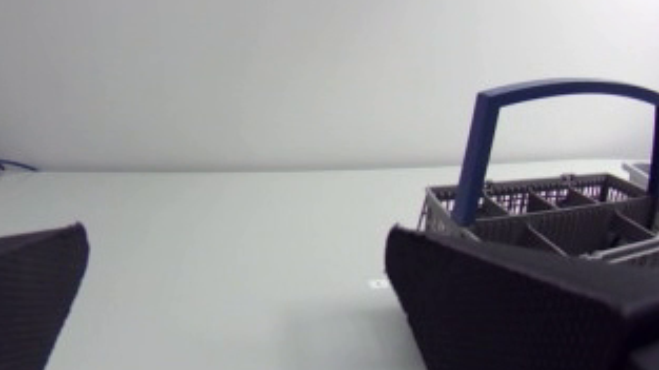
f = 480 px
Who's farther from the camera here, point (527, 230) or point (377, 144)?
point (377, 144)
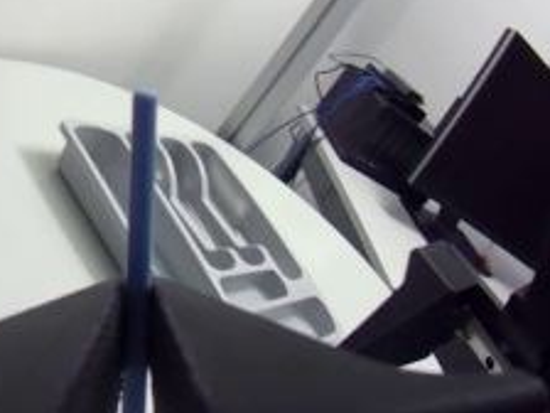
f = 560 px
Who's farther from the camera here, the blue stick at pixel (141, 178) or point (6, 266)?
point (6, 266)
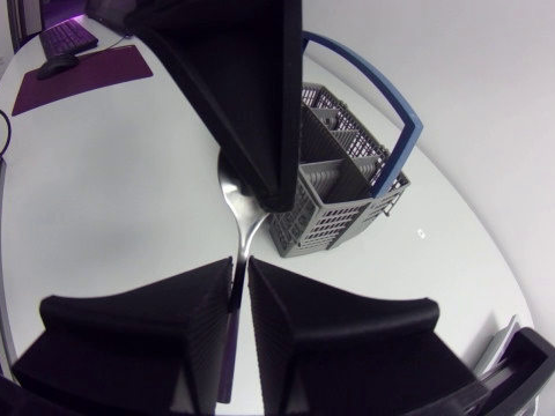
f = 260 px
Who's farther from the camera here, the spoon at pixel (244, 222) or the worktop at pixel (116, 173)?
the worktop
